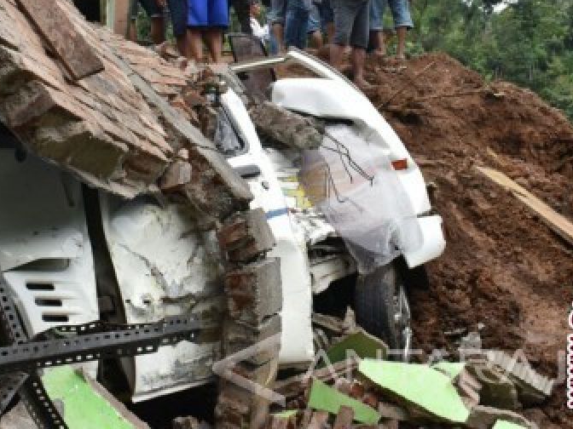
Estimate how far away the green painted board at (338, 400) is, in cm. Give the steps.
Opposite edges: (308, 391), (377, 422)
Real size ~ 40.3 cm
Size in pixels = sqrt((377 - 308)**2 + (422 - 391)**2) = 76 px
Focal length ~ 1010 px
Distance from the camera = focal length * real size / size in pixels = 1010 * 40.3 / 76 = 535.6 cm
